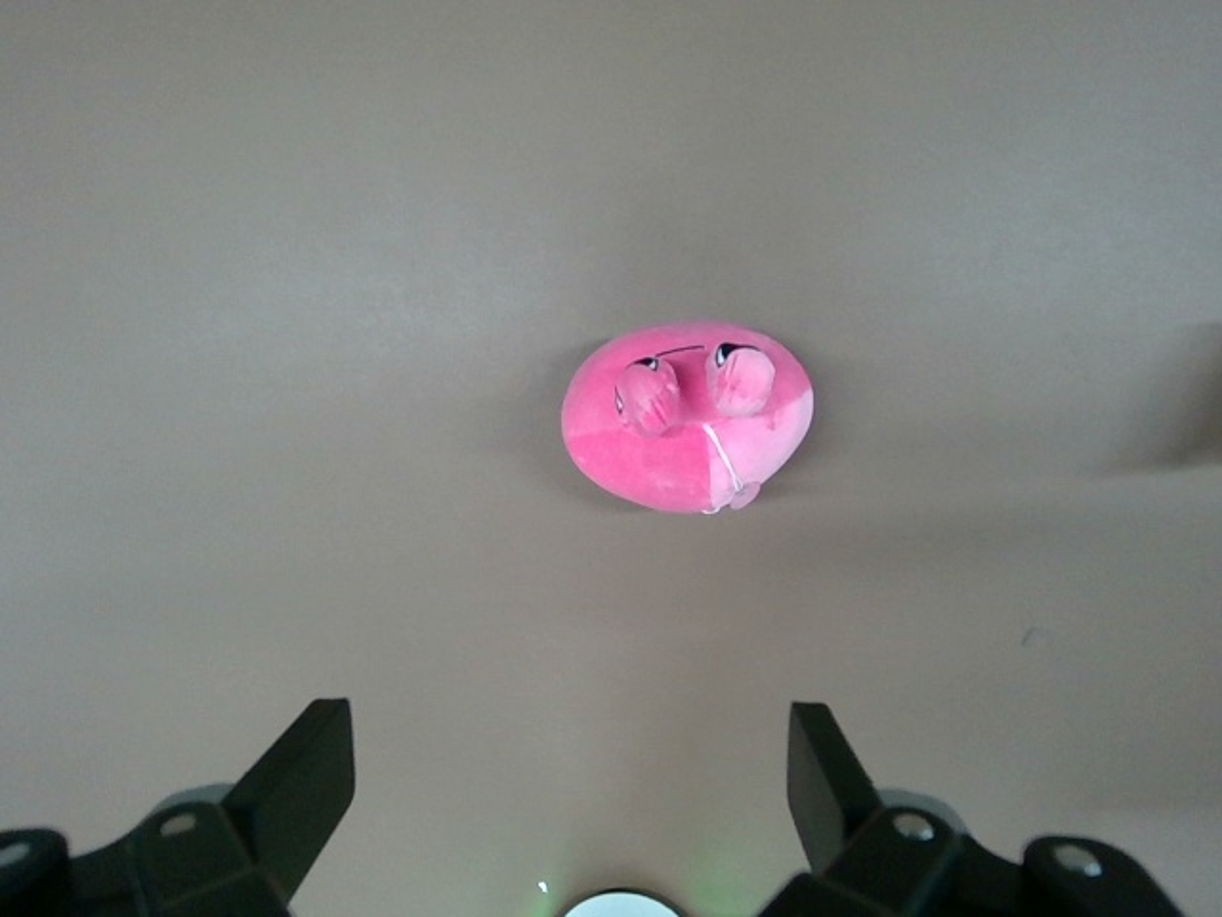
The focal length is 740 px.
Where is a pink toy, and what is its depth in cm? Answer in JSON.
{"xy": [680, 415], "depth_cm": 50.3}
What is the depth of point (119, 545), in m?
0.70
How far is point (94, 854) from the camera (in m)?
0.10
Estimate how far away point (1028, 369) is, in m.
0.62
